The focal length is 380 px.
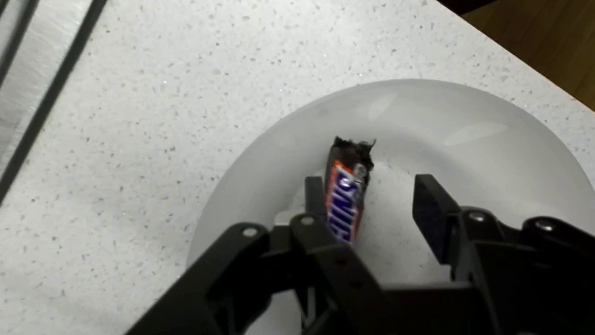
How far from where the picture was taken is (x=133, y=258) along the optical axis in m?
0.261

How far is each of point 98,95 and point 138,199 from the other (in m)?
0.071

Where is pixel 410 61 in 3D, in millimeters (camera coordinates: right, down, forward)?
(75, -71, 255)

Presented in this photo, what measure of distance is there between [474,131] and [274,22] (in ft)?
0.463

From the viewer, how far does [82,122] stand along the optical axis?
24.5cm

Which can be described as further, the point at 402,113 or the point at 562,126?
the point at 562,126

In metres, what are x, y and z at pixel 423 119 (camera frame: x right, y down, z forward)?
(0.076, -0.029, 0.231)

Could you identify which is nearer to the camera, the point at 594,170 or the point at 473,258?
the point at 473,258

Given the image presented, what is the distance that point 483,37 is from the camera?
0.256 metres

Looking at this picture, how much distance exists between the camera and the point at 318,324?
0.288ft

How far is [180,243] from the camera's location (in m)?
0.262

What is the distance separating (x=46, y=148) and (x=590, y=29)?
4.731ft

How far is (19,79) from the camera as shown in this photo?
235mm

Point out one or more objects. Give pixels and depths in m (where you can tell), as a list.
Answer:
- plastic bowl (475, 113)
- chocolate bar (347, 194): 0.217 m

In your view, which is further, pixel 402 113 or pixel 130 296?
pixel 130 296

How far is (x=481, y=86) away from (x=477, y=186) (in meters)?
0.069

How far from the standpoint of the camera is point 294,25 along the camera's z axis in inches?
9.66

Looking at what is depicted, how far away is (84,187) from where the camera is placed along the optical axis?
252 millimetres
